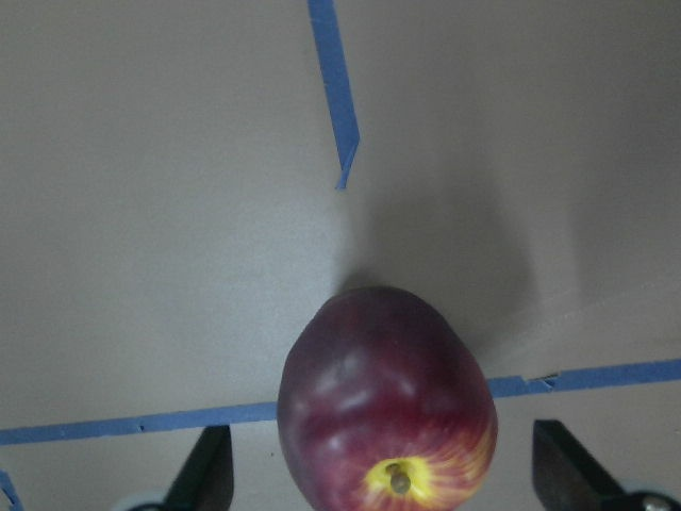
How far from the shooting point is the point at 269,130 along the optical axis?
202mm

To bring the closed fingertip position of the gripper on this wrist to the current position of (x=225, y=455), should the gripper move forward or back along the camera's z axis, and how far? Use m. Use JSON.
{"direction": "back", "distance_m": 0.021}

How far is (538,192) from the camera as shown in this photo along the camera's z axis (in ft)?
0.627

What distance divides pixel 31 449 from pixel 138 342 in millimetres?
106

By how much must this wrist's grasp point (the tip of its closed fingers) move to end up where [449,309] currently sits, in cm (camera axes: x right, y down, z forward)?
(3.4, -3.5, 5.0)

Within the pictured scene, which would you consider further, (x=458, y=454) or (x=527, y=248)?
(x=527, y=248)

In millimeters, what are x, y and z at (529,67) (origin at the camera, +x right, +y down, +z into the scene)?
(68, -68, 180)

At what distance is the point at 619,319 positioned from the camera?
20.0 centimetres

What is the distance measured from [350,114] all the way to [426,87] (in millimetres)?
31

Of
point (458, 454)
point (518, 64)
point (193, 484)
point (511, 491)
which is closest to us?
point (193, 484)

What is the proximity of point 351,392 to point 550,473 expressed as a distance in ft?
0.198

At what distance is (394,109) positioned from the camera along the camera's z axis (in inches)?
7.55

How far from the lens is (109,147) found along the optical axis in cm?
21.6

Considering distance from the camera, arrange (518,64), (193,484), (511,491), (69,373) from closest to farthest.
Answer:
(193,484) → (518,64) → (511,491) → (69,373)

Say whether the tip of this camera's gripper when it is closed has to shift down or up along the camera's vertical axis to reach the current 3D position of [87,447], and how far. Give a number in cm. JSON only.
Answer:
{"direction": "down", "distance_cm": 4.7}

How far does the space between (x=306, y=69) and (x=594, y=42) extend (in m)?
0.104

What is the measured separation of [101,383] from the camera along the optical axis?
25.4cm

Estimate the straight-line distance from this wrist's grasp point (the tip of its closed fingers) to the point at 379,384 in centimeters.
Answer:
1.7

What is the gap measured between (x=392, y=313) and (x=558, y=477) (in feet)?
0.240

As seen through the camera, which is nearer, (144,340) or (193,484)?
(193,484)

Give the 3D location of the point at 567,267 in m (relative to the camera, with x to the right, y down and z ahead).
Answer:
(0.090, 0.005, 0.197)

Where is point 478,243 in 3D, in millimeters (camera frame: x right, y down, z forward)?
(55, -5, 201)

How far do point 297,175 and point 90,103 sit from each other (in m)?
0.095

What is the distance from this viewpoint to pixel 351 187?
0.203 m

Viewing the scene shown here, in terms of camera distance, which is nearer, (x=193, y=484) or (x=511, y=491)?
(x=193, y=484)

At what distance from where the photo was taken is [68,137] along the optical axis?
218 mm

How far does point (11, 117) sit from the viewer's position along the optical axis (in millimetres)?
220
